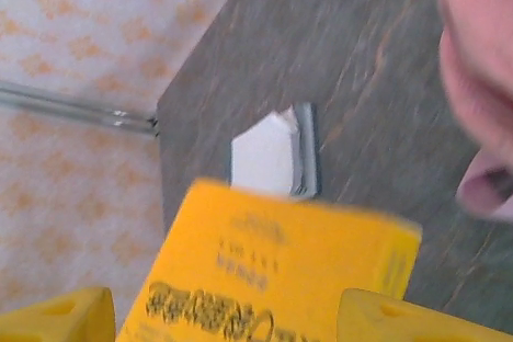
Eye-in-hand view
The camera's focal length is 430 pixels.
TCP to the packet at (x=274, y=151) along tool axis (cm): 32.8
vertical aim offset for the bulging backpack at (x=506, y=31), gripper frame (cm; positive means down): -3.8
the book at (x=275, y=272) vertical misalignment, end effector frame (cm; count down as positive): 5.8
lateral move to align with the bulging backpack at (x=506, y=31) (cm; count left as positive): -12.0
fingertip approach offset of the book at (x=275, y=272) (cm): 7.6
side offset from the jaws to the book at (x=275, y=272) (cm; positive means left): -2.1
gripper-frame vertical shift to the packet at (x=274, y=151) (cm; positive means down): 12.5
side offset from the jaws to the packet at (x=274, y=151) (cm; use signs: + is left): -5.0
